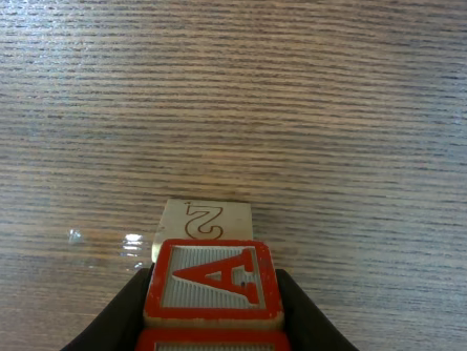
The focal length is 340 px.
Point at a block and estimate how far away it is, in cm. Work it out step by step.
Location: (214, 288)
Endpoints: (151, 282), (277, 285)
Span in the image = sqrt((277 - 151)^2 + (285 - 282)^2) = 126 px
True span: about 2.9 cm
Depth = focal length * true span / span in the image = 340 * 2.9 / 126 = 7.8 cm
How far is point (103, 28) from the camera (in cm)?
10.5
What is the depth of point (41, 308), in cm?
15.0
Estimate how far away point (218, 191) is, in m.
0.124
